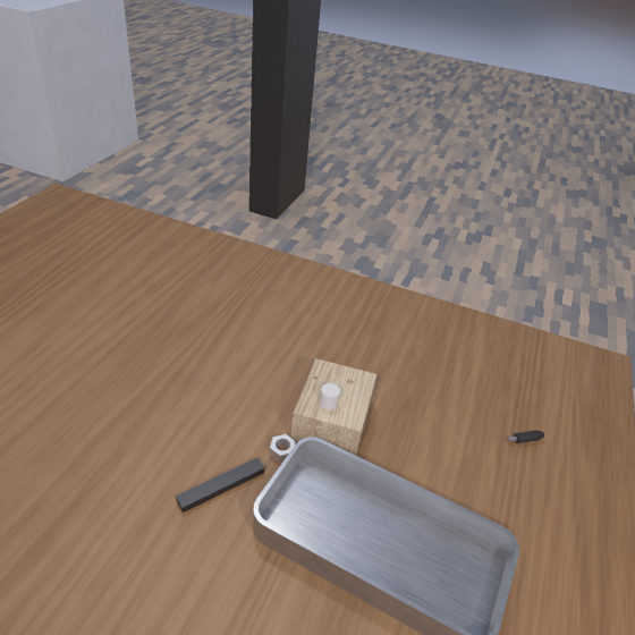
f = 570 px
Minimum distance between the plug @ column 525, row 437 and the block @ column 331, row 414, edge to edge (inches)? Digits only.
7

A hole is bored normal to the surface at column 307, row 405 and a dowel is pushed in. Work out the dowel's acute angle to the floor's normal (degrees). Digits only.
0

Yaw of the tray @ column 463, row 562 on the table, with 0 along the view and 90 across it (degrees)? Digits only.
67

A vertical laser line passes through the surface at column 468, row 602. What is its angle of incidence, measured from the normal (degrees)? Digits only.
0

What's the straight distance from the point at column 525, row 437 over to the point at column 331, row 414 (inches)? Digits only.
9

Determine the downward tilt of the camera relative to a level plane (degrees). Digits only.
39

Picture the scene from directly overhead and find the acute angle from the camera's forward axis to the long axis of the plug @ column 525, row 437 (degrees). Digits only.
71

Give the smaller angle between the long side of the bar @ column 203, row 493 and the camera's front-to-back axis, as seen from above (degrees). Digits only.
52

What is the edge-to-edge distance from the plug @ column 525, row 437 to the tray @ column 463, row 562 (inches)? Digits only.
5

